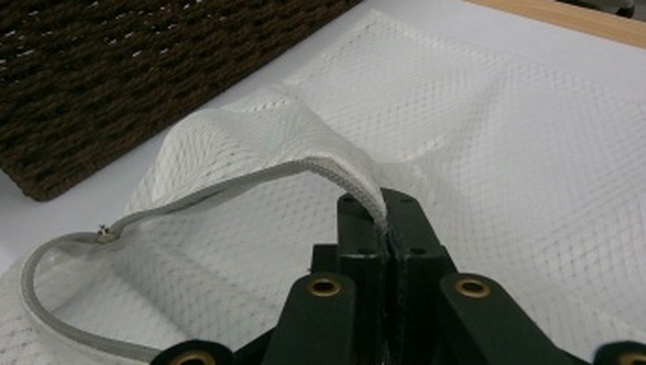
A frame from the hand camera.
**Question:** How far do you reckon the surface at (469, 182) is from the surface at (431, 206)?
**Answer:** 0.030m

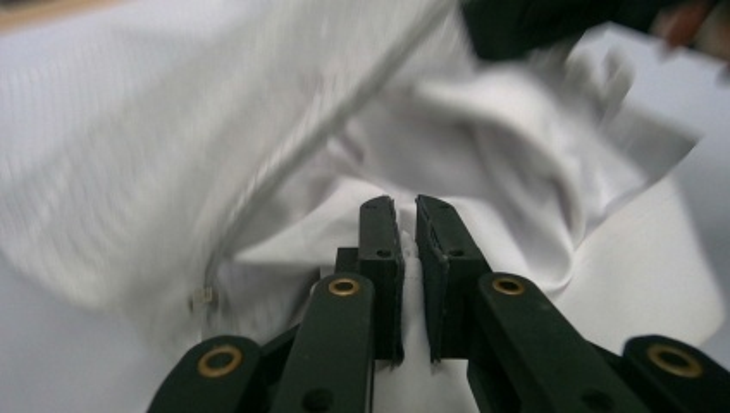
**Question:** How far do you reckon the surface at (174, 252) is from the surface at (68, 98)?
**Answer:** 0.200m

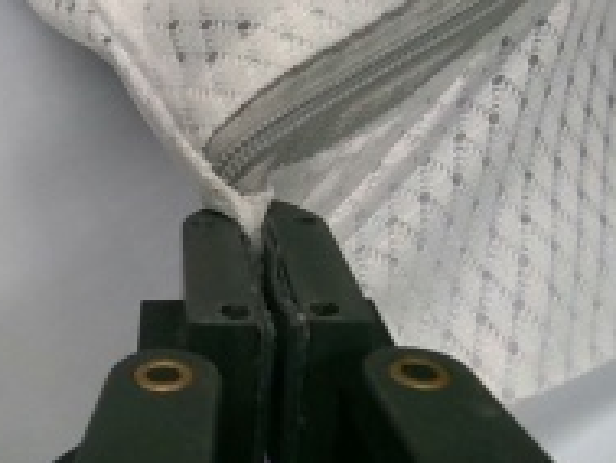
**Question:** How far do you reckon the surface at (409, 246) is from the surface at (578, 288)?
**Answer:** 0.038m

